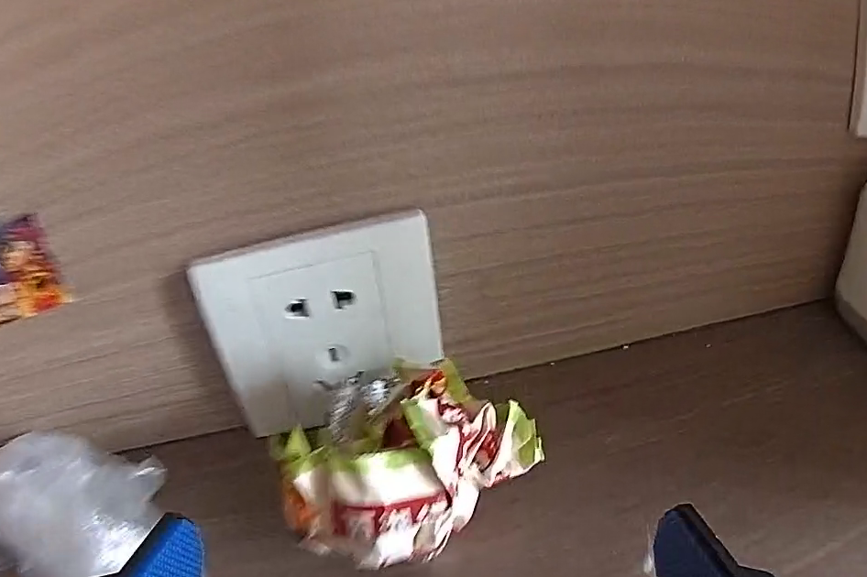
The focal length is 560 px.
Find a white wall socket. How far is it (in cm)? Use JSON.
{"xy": [300, 313], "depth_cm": 20.1}
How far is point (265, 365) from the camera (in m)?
0.211
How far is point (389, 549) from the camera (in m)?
0.147
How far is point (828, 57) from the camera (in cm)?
17.3
